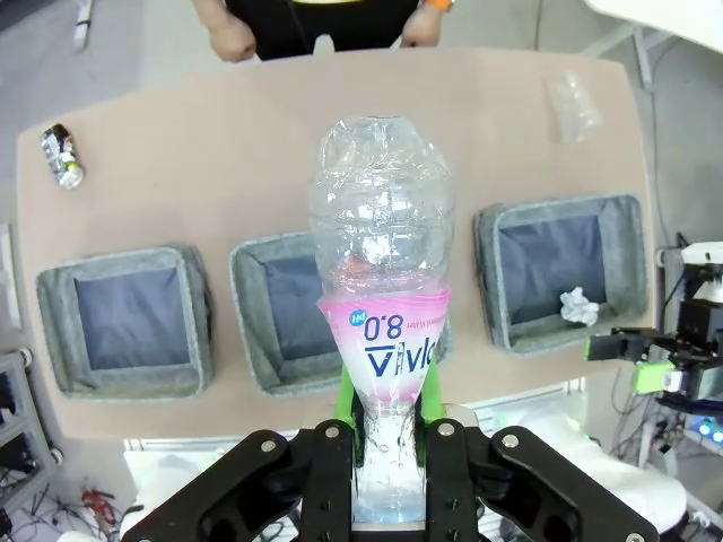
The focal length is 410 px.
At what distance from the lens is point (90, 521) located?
4.833 feet

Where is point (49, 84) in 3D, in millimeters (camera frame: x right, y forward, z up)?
(-1474, 1320, 892)

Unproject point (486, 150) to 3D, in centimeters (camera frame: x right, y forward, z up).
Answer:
(19.2, 62.2, 20.4)

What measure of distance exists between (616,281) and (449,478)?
70.9cm

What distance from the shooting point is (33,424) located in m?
1.305

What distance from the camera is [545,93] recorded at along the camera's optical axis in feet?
2.040

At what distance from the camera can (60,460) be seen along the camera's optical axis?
1419 mm

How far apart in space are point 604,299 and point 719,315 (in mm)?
405

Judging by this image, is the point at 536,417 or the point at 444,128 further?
the point at 536,417

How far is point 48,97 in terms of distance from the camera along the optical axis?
1.326 meters

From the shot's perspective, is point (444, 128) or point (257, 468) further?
point (444, 128)

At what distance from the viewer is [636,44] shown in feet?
4.842

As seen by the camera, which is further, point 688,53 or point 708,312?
point 688,53

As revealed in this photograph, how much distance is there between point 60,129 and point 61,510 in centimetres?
208.6

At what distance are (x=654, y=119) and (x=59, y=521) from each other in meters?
3.745

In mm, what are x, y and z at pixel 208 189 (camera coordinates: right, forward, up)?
(-246, 592, 136)

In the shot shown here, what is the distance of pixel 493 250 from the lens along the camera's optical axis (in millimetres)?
559

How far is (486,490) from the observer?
9.8 cm

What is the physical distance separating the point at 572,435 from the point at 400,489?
76.0 centimetres

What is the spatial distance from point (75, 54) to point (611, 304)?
7.163 ft

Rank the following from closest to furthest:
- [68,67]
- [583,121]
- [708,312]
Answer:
[708,312] < [583,121] < [68,67]

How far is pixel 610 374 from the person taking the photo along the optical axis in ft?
5.386

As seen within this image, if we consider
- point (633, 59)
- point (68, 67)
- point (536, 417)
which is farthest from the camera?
point (633, 59)
